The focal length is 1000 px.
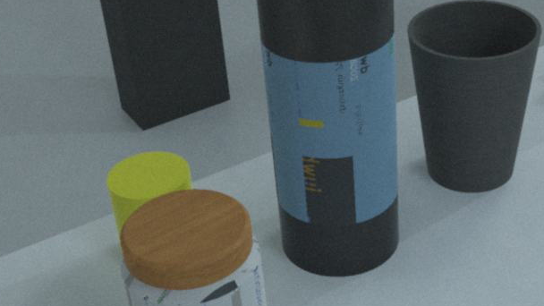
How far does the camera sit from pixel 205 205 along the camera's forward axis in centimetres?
47.6

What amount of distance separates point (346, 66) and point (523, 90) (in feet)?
0.515

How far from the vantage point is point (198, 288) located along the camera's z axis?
450mm

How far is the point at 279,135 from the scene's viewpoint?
0.579 m

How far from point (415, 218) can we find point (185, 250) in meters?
0.248

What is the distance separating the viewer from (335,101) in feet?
1.795

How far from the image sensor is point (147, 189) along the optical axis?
60.8 centimetres

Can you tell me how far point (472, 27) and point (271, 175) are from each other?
0.574ft

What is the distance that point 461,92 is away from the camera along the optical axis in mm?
624

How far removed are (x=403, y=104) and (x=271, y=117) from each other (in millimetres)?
225

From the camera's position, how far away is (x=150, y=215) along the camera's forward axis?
0.473 metres

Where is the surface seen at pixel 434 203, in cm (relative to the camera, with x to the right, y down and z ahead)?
(10.9, 3.4, 67.0)

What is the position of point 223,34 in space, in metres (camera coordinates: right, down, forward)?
(-0.114, -0.277, 2.351)

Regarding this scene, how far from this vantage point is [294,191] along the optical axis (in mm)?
592
